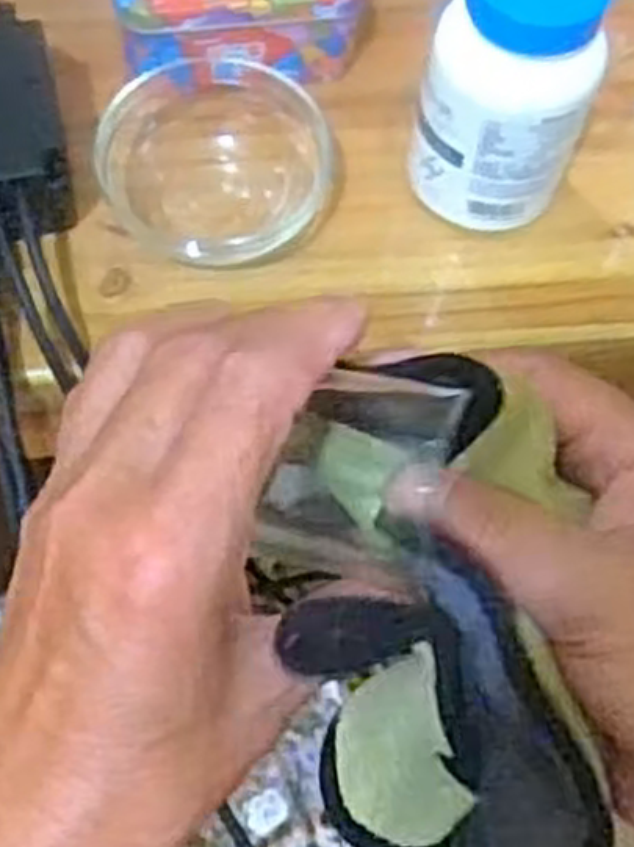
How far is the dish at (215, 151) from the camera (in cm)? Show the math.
Edges: (93, 160), (337, 160)
True size: about 9.7 cm
Size in pixels = 337 - 93 = 244 px
Focal length: about 1200 px
Depth = focal length * true size / size in pixels = 1200 * 9.7 / 244 = 47.7 cm
